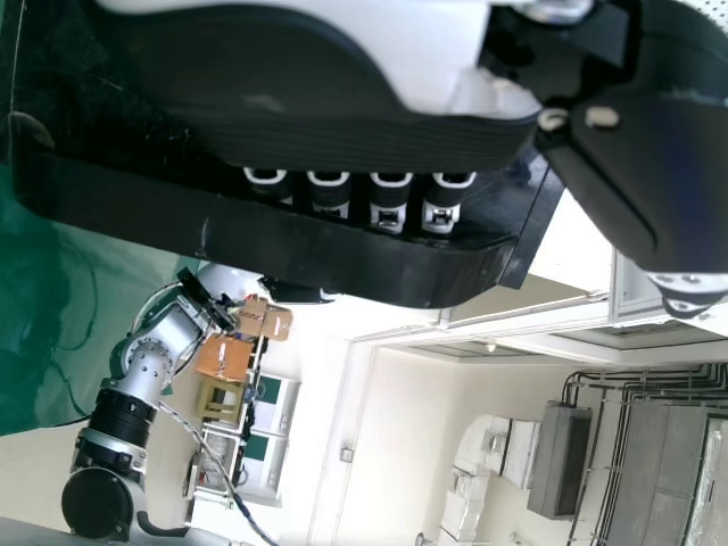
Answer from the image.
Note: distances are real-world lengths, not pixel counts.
As the crow flies, the spot at column 126, row 411 to the spot at column 538, row 308 is 233.2cm.
The distance between the lens and the spot at column 126, row 411 is 34.0cm.
The image puts the spot at column 155, row 350 at a depth of 37.4cm.
The range from the camera to the spot at column 538, row 308 is 236.3cm.
The depth of the spot at column 171, row 306 is 39.4cm.
